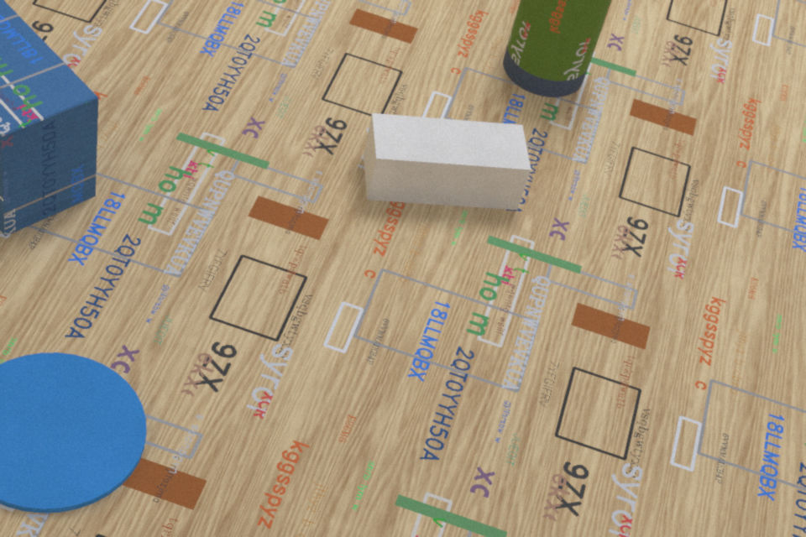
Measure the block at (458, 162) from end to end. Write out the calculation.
Real span ≈ 10.3 cm
Endpoints: (363, 156), (530, 167)
Apparent span = √((530 - 363)² + (167 - 156)²) = 167 px
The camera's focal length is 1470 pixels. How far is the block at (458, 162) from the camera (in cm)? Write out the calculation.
Distance from the camera = focal length · real span / apparent span = 1470 · 10.3 / 167 = 90.7 cm
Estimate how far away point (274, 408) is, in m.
0.790
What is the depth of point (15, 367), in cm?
77.3
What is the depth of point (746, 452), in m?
0.826
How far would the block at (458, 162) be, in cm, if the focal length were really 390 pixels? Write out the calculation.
Distance from the camera = focal length · real span / apparent span = 390 · 10.3 / 167 = 24.1 cm
